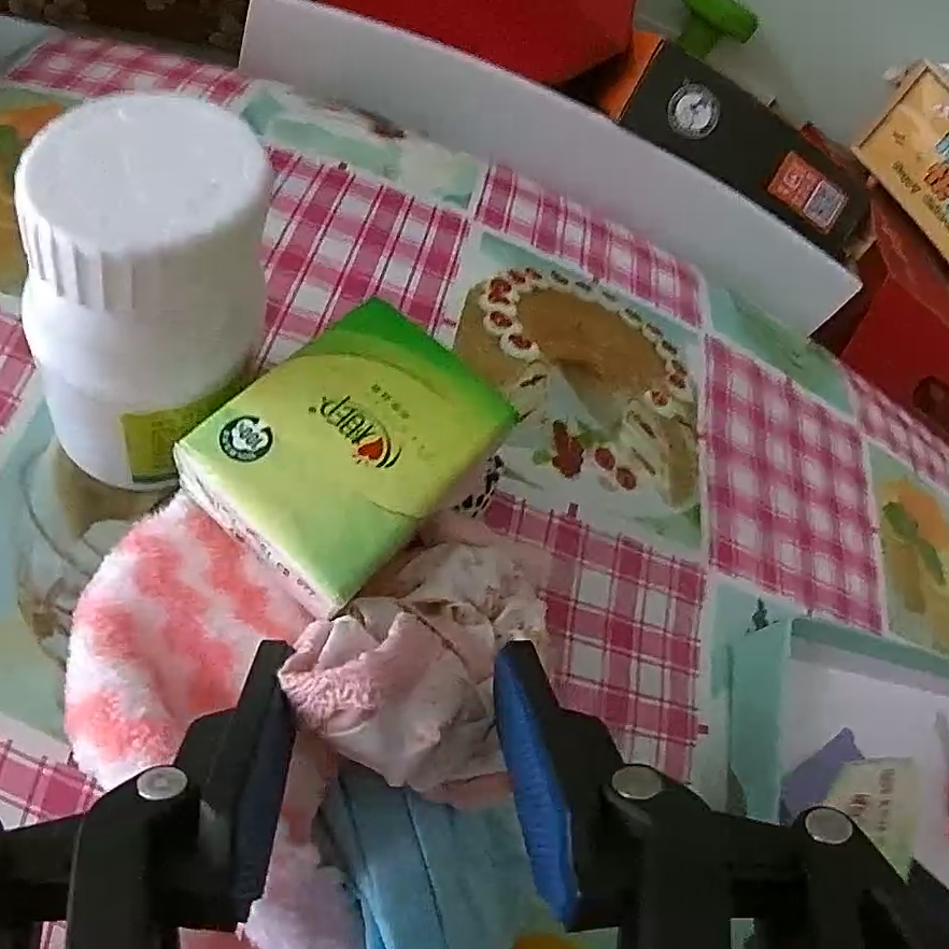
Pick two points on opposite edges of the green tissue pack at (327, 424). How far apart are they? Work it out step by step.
True span ~ 4.6 cm
Opposite edges: (274, 367), (419, 525)
Span in the image = sqrt((419 - 274)**2 + (525 - 367)**2) = 214 px
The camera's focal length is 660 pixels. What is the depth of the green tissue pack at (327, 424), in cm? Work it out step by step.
Distance from the camera = focal length * true span / span in the image = 660 * 4.6 / 214 = 14.2 cm
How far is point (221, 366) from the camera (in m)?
0.139
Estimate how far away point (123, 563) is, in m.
0.133
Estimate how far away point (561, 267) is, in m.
0.271
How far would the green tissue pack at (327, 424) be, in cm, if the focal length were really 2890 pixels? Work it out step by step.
Distance from the camera = focal length * true span / span in the image = 2890 * 4.6 / 214 = 62.1 cm
